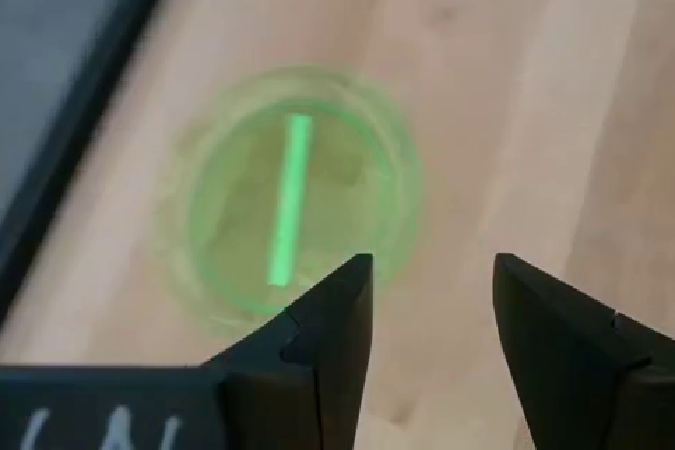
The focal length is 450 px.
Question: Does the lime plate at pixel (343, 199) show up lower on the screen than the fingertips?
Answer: no

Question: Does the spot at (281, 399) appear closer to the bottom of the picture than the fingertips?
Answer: yes

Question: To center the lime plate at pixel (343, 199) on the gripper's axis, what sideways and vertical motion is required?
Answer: left 3.8 centimeters; down 2.8 centimeters

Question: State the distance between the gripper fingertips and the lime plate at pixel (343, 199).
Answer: 14.7 centimeters

